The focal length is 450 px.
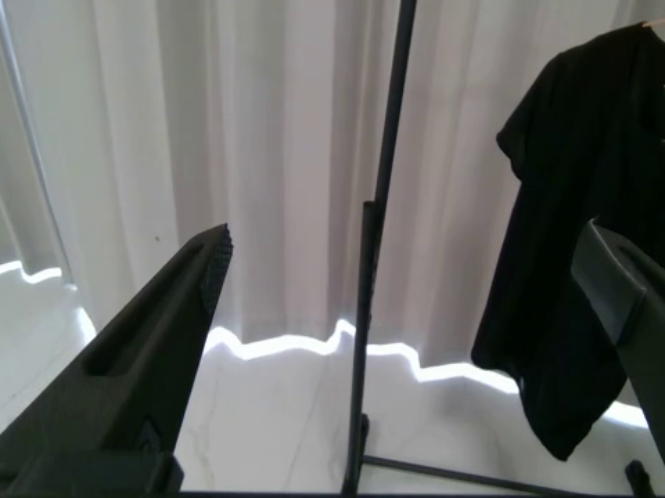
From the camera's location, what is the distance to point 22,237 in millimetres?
1639

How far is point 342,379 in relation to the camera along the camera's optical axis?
4.475ft

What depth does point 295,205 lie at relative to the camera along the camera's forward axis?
1.337m

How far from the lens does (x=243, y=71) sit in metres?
1.126

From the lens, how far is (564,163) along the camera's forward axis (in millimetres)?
674

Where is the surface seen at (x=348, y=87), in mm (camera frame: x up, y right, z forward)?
(397, 43, 1112)

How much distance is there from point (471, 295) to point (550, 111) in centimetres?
73.1

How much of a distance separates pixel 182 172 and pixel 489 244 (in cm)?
88.5

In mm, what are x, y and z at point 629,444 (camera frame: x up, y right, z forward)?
(-552, 835, 1186)

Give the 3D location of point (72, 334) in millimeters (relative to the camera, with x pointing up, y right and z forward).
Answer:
(-267, -803, 1458)

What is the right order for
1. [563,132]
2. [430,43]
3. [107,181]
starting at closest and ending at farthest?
[563,132]
[430,43]
[107,181]

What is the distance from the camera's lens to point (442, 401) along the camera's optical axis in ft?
4.276

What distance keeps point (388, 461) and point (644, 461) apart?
2.304 ft

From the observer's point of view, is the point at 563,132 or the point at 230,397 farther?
the point at 230,397

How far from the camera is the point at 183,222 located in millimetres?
1404

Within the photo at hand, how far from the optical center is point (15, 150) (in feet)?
4.758

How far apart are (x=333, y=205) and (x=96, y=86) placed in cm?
70.8

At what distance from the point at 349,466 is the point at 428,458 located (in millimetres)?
248

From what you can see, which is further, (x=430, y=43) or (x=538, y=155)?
(x=430, y=43)

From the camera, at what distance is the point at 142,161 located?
129.0 cm

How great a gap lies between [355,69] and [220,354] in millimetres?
921

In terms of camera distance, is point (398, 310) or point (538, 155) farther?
point (398, 310)

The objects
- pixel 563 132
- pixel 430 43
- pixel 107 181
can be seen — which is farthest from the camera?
pixel 107 181
